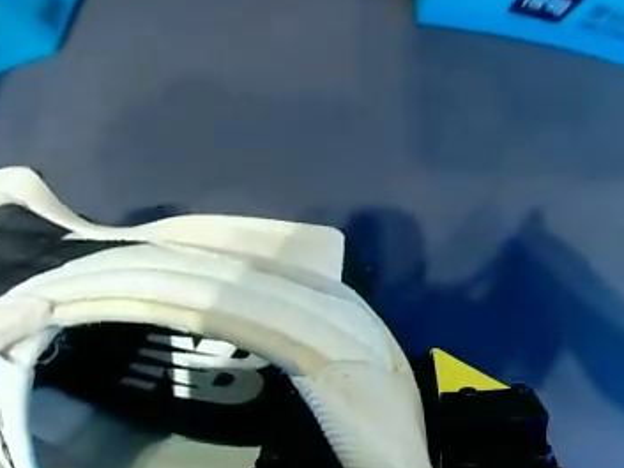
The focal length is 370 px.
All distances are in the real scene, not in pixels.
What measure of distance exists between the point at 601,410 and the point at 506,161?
292 millimetres

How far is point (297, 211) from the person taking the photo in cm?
30.1

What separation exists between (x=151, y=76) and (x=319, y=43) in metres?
0.166

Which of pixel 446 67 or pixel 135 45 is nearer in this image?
pixel 446 67

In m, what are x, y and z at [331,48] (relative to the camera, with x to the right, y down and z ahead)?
(0.010, -0.165, 0.304)

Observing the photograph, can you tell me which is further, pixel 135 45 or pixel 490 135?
pixel 135 45

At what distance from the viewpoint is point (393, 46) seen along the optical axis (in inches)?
11.82

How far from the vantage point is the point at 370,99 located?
0.983 feet

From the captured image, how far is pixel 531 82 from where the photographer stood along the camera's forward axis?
29.0 cm

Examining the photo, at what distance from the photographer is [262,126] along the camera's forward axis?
30.5 centimetres

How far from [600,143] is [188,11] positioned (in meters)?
0.443

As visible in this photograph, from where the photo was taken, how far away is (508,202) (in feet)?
0.946

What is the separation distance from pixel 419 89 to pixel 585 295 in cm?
25.4

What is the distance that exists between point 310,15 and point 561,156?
27.5 cm

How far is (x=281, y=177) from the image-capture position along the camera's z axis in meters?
0.302

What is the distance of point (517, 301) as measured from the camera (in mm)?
286

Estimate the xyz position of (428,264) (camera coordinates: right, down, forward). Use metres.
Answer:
(0.094, 0.025, 0.292)

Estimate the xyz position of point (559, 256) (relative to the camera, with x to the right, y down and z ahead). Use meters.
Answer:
(0.222, 0.024, 0.284)

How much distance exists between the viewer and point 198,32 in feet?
1.029

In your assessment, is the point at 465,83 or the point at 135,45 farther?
the point at 135,45

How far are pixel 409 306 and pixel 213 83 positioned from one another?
0.258 m
